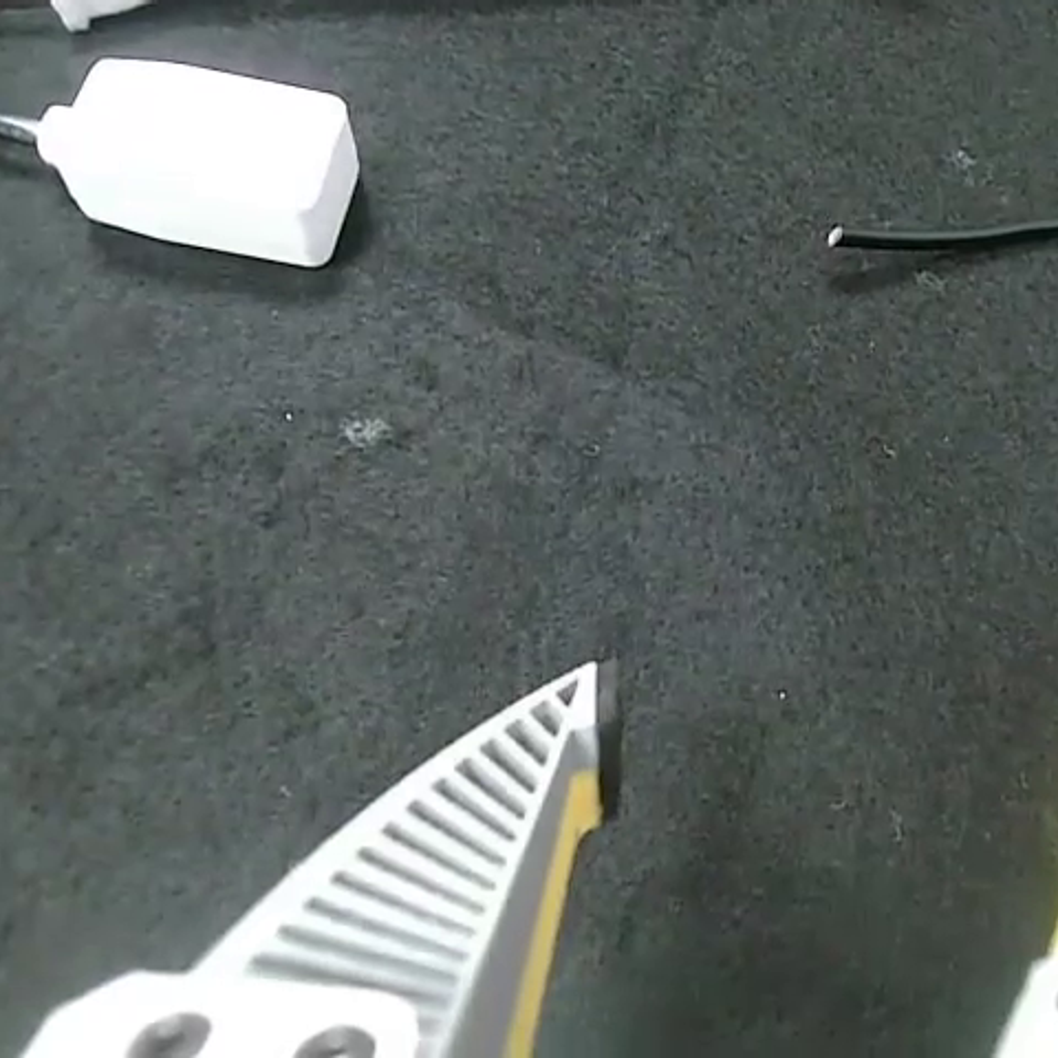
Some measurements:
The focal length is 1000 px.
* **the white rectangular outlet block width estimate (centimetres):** 3
